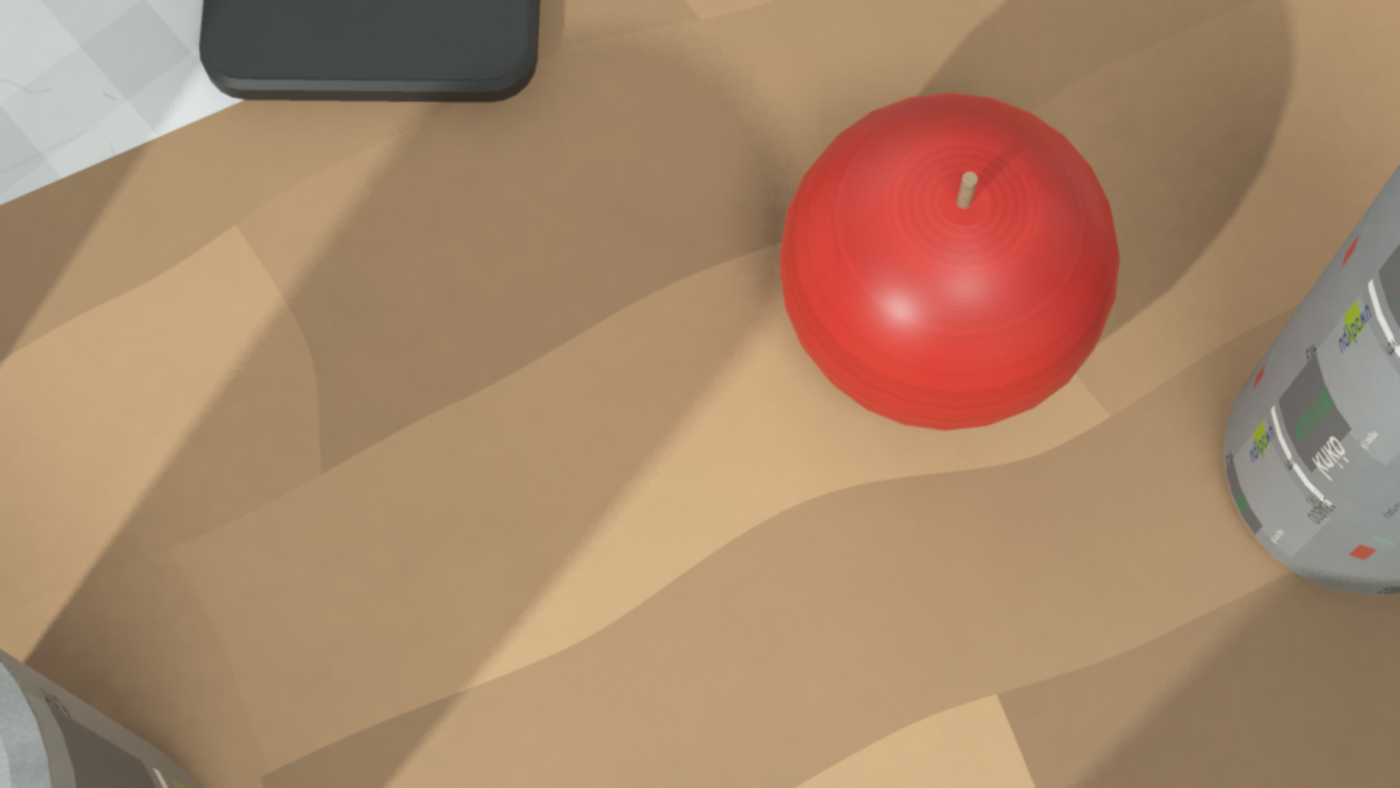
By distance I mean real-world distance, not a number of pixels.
Straight-line distance, the point at (864, 367) to the point at (564, 157): 9.1 centimetres.
Measured from the camera, the point at (1310, 421) is 36.9 centimetres away.
Going straight from the point at (1310, 421) to the point at (473, 360) covers 16.2 centimetres.
The point at (838, 368) is at a depth of 40.1 centimetres.
